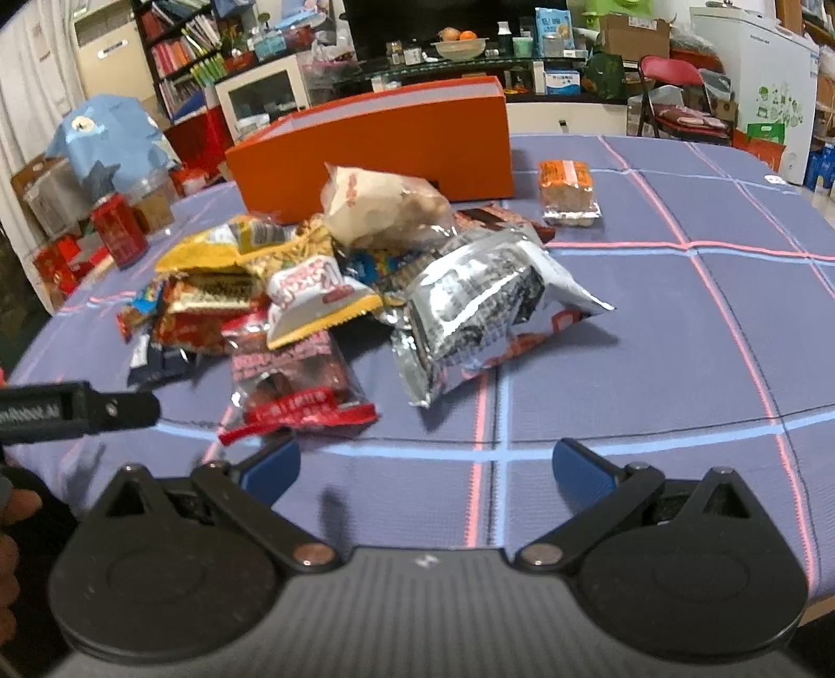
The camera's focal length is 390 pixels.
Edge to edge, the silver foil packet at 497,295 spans 9 cm.
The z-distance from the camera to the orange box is 30 cm.
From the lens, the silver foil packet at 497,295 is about 18 cm away.
